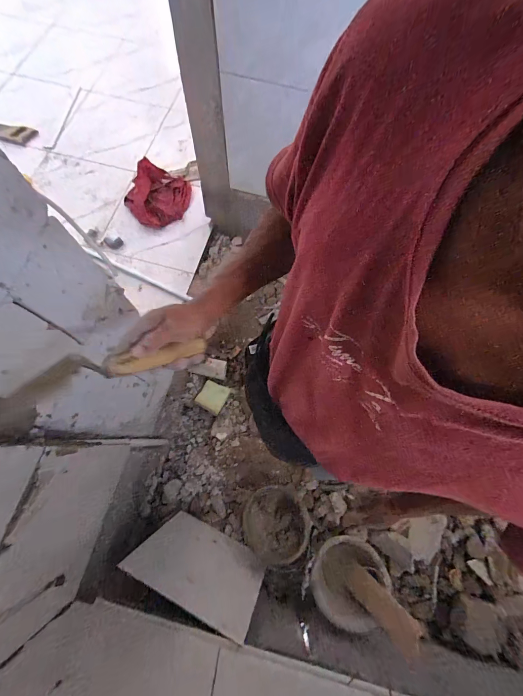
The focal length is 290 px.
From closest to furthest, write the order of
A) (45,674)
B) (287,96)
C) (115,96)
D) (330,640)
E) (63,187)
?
(45,674), (287,96), (330,640), (63,187), (115,96)

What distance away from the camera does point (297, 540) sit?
3.581ft

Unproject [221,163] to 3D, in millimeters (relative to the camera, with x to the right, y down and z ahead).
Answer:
(-159, -732, 1163)

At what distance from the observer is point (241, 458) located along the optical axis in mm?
1283

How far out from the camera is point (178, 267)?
143.6cm

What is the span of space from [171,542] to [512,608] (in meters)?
1.38

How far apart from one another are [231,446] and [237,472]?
11.0 cm

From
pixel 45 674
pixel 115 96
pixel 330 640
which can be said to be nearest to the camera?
pixel 45 674

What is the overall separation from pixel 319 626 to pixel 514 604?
815 mm

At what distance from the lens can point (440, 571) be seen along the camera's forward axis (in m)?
1.23

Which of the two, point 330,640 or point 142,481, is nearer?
point 330,640

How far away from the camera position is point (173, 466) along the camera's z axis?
4.324ft

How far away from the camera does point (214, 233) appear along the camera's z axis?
4.954ft

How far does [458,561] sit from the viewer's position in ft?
4.12

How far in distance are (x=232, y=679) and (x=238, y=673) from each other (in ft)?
0.08

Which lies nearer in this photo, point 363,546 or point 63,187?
point 363,546

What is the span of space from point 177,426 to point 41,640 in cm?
78.4

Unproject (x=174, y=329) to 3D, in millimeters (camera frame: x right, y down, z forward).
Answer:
(-112, -24, 377)

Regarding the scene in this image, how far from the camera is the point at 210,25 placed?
859mm

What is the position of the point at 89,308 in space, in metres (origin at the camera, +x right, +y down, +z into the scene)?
(-0.333, -0.076, 0.569)

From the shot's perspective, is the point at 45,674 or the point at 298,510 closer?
the point at 45,674

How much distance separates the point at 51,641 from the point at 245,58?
1.50 metres

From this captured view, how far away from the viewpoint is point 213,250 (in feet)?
4.92
